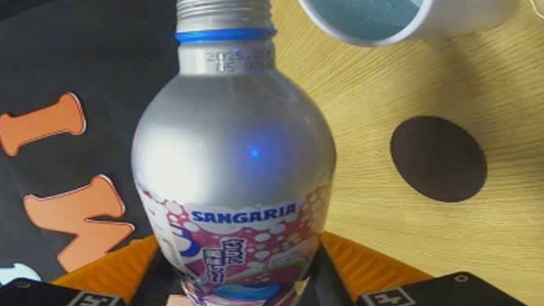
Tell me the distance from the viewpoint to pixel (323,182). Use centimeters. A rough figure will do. Approx. 9 centimetres
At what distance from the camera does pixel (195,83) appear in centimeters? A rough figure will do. Approx. 8 centimetres
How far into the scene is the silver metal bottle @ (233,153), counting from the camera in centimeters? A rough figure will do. Approx. 7 centimetres
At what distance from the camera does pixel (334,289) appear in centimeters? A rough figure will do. Approx. 9 centimetres
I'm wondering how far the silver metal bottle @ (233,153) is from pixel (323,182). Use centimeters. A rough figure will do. Approx. 3 centimetres
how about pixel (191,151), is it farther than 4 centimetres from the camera Yes
